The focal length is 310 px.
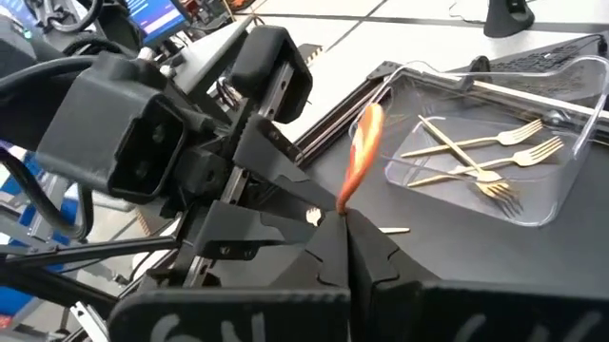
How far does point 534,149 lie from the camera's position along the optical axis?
1.283 ft

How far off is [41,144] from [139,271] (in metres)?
0.636

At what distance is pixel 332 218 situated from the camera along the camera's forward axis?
98 mm

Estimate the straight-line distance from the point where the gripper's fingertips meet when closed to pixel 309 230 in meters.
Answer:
0.057

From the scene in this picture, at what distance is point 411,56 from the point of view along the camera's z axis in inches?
86.24

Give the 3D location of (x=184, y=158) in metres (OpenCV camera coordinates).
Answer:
(-0.069, -0.008, 0.170)

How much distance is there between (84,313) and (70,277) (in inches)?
2.74

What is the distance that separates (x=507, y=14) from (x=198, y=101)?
183.7 cm

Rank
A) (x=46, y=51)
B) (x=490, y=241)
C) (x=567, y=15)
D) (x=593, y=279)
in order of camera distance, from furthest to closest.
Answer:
1. (x=567, y=15)
2. (x=490, y=241)
3. (x=593, y=279)
4. (x=46, y=51)

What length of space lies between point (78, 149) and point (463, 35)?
2.388 m

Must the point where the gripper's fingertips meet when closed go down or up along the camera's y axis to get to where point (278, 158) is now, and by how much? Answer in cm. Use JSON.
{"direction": "up", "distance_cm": 2.6}

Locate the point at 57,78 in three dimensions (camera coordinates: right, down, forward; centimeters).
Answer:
(-12.8, -4.8, 15.6)

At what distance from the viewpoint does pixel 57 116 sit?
0.131 meters

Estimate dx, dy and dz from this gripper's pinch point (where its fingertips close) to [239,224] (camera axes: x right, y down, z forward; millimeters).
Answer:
(-47, 9, 54)

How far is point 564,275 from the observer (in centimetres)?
30.2

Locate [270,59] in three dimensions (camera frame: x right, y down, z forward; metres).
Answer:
(-0.022, -0.063, 0.173)

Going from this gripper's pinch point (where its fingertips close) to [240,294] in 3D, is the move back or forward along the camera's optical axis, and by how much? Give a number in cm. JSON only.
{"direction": "back", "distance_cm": 7.4}

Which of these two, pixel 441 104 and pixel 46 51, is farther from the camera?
pixel 441 104

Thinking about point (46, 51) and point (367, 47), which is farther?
point (367, 47)

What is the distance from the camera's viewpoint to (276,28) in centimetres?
17.7

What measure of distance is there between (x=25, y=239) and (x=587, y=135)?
243.5 centimetres

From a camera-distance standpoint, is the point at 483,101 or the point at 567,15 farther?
the point at 567,15

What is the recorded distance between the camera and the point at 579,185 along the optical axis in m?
0.345

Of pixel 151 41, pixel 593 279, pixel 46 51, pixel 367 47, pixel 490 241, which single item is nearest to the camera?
pixel 46 51

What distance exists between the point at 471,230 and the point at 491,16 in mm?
1980

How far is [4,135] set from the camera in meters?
0.152

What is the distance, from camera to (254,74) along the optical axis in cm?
17.1
